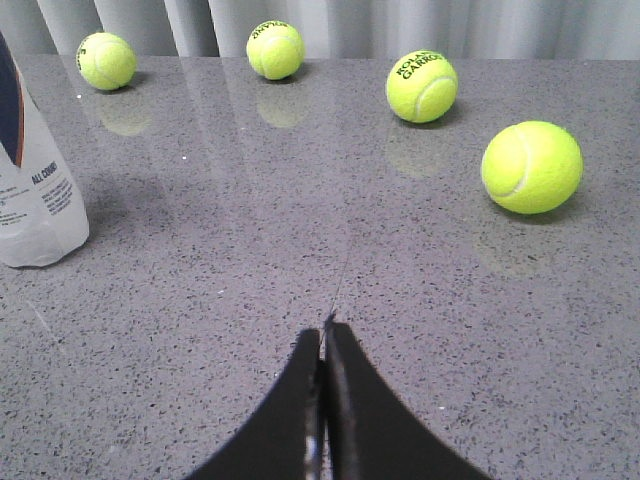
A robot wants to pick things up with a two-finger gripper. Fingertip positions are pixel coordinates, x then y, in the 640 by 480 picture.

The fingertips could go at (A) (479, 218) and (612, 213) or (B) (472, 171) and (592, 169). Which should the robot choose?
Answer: B

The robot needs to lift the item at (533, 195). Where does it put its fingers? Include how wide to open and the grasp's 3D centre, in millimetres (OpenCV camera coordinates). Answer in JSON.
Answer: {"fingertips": [[465, 166], [601, 178]], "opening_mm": 89, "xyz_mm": [145, -40, 346]}

